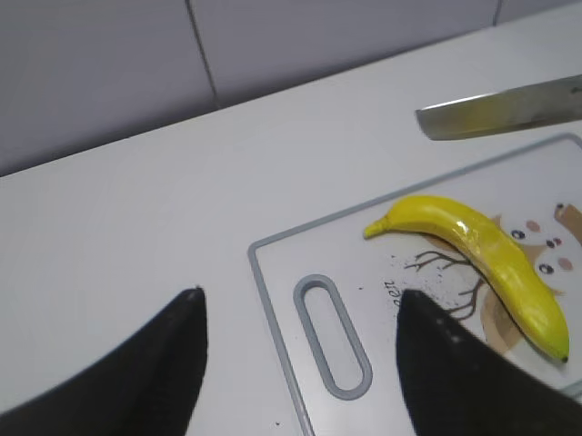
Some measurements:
Prompt: To separate the banana from the gripper, is it good advice to move the banana toward the camera image's right?
Response: yes

Prompt: Which way does the banana travel if it's shoved inward, toward the photo's middle, right or left?
Response: left

